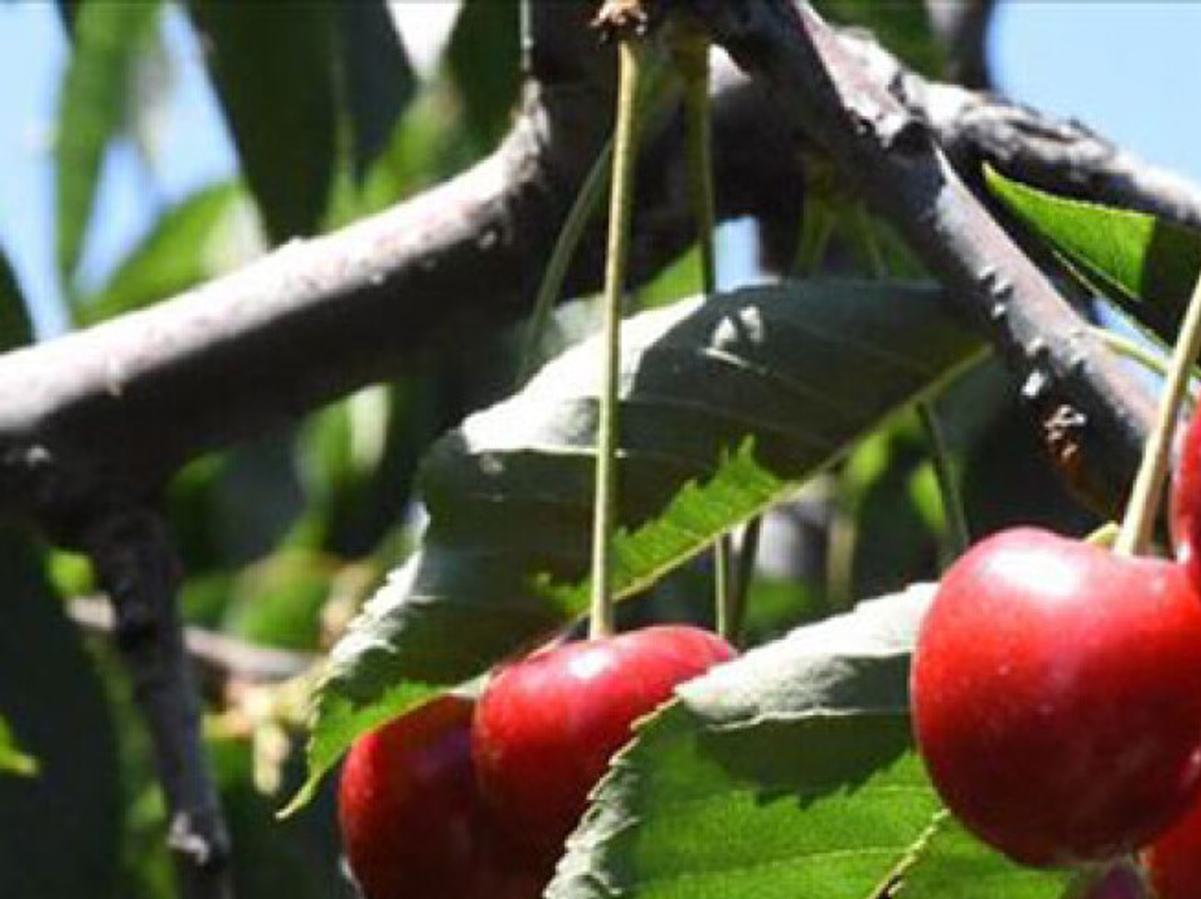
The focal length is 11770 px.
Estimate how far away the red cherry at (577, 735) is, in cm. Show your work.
Endpoints: (700, 628), (510, 853)
True size ≈ 2.5 cm
Size in the image = sqrt((700 - 510)^2 + (853 - 628)^2) = 294 px
Depth = focal length * true size / size in the image = 11770 * 2.5 / 294 = 100.1 cm
